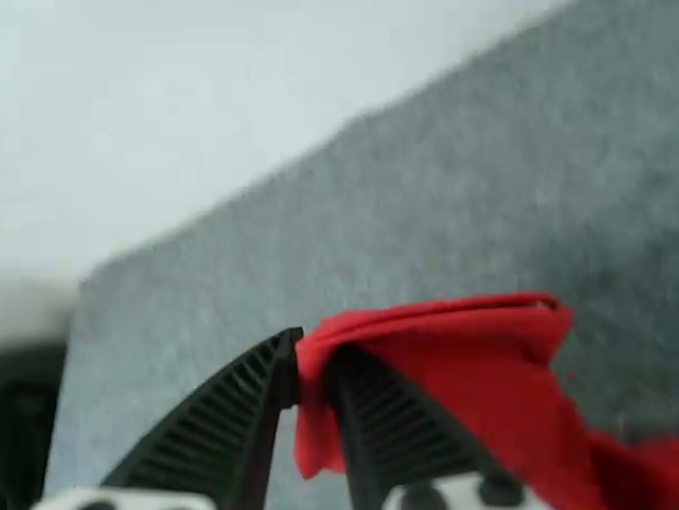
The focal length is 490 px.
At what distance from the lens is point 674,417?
9.29 inches

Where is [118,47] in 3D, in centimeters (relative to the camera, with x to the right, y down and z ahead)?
(-16.5, -15.4, 37.0)

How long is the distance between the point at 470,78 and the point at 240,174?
0.229 meters

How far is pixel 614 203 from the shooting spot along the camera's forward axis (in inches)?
11.74

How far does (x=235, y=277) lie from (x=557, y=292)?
27.4 centimetres

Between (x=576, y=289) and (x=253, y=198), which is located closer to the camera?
(x=576, y=289)

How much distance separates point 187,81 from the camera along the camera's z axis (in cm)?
40.1

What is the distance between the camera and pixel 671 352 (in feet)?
0.816

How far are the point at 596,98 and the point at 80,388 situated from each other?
52.4cm

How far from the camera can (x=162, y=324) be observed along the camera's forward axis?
478 mm

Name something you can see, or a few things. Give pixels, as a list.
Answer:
- red shirt [469, 367]

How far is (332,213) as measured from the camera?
42.2 cm

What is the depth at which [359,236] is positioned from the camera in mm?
394

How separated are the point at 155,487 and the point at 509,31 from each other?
42.4 centimetres

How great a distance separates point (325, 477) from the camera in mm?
315

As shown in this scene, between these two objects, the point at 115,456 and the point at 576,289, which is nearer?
the point at 576,289

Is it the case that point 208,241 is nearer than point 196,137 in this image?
No

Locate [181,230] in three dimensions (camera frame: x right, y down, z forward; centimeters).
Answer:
(-17.1, -2.7, 53.6)
